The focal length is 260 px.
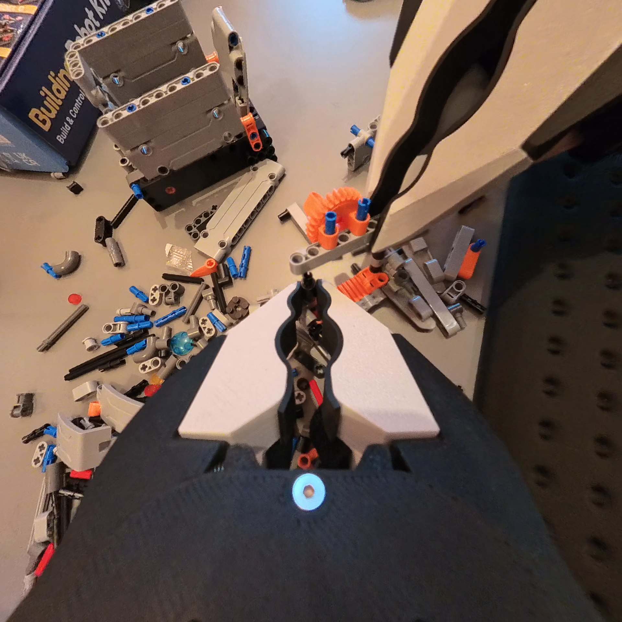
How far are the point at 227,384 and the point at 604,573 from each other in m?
0.181

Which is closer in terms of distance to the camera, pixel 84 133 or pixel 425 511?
pixel 425 511

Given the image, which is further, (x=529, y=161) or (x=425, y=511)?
(x=529, y=161)

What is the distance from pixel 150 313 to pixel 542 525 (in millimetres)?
210

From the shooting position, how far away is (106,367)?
6.96 inches

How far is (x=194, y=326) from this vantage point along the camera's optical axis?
0.176 meters

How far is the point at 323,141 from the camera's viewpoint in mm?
207

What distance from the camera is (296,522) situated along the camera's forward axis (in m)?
0.045

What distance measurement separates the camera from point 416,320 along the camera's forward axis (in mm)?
161

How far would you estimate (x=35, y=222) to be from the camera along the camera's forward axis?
0.722 ft

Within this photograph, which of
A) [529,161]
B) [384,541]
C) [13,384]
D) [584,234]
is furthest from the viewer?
[13,384]

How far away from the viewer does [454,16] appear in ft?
0.269

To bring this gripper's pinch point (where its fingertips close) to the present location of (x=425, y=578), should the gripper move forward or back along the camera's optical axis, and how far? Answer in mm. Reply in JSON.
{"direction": "back", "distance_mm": 112}

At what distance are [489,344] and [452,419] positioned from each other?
11.0cm

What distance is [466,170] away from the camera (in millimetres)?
86

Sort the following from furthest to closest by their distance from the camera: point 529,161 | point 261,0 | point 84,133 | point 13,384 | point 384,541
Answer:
point 261,0
point 84,133
point 13,384
point 529,161
point 384,541

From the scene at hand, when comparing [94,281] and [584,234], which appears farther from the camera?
[94,281]

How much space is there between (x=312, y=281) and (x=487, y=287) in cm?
11.7

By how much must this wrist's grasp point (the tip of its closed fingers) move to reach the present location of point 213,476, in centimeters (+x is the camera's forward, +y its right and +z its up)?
(-10.0, -1.9, -4.8)

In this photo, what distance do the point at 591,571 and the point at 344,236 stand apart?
0.182 m

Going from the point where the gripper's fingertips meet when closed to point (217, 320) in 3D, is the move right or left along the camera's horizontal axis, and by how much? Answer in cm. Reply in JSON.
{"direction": "left", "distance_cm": 6.3}

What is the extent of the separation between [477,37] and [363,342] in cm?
10.4

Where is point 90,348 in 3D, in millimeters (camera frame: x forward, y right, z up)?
(183, -155, -26)

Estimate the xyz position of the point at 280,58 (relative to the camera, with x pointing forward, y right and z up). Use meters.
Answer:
(0.233, -0.027, 0.226)

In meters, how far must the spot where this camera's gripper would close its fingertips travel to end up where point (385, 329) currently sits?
0.065

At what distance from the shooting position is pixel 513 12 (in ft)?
0.261

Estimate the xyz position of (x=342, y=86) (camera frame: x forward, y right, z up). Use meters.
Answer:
(0.218, 0.026, 0.187)
